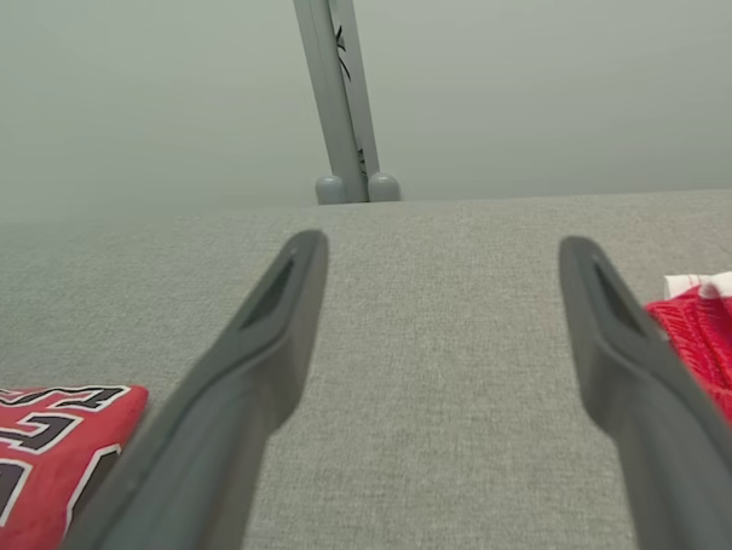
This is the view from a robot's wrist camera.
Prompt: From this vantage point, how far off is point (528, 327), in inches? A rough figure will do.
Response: Around 12 in

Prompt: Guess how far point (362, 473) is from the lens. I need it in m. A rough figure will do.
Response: Around 0.25 m

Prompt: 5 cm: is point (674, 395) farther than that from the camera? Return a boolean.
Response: True

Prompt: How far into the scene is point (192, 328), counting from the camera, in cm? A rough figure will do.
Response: Around 35 cm

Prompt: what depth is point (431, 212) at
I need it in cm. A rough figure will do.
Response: Around 44 cm

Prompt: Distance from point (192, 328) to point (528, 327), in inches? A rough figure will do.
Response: Around 7 in

